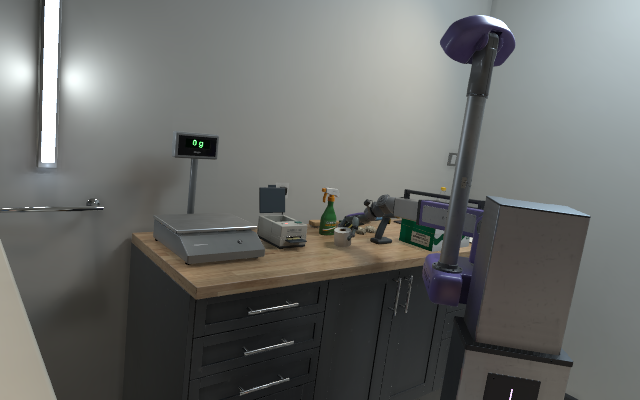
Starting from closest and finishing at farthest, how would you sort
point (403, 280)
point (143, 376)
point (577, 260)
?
1. point (577, 260)
2. point (143, 376)
3. point (403, 280)

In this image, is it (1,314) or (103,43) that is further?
(103,43)

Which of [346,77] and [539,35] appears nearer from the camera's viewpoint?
[346,77]

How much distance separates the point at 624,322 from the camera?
2412 mm

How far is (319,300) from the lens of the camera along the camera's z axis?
1757mm

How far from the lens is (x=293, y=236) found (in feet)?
6.230

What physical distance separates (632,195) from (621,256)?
0.319m

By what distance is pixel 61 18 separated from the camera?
1545 mm

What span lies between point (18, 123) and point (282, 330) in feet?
3.731

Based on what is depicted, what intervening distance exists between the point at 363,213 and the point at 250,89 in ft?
2.410

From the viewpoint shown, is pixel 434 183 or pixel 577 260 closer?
pixel 577 260

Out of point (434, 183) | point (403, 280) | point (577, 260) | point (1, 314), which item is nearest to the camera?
point (1, 314)

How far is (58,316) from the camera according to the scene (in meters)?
1.759

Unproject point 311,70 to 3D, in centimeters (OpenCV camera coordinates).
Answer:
(-4.1, -61.8, 223.3)

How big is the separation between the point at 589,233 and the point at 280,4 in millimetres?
1998

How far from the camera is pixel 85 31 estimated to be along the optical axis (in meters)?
1.620

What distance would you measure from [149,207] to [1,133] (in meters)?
0.560

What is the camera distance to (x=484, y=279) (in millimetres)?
1206

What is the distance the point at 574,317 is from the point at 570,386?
392 millimetres

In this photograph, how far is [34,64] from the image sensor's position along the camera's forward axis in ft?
5.082

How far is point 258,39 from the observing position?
2030 mm

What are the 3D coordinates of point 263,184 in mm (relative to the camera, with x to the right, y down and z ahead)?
(-266, -73, 2200)

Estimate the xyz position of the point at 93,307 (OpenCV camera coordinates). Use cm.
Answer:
(-88.7, 42.1, 183.2)
